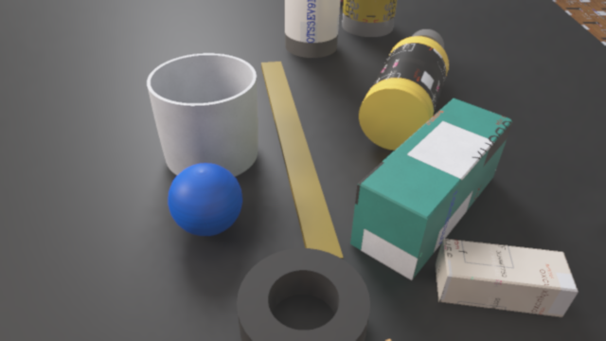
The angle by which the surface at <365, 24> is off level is 89 degrees.
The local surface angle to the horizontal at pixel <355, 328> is 0 degrees.
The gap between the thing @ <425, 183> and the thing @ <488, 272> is 0.2 in.
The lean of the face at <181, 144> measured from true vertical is 1 degree.
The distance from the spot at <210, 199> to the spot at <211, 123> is 2.1 in.
